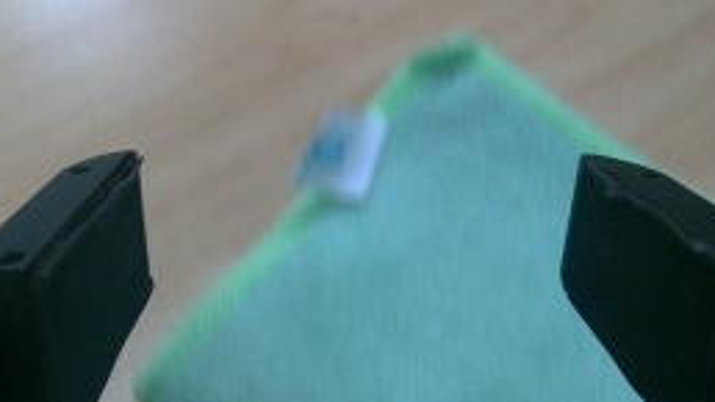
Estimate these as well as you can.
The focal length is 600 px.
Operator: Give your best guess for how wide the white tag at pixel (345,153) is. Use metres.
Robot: 0.021m
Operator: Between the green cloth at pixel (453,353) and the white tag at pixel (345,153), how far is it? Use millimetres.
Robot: 65mm
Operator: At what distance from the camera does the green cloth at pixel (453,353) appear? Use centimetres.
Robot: 14.8cm
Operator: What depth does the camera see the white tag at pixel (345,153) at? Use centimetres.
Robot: 17.8cm
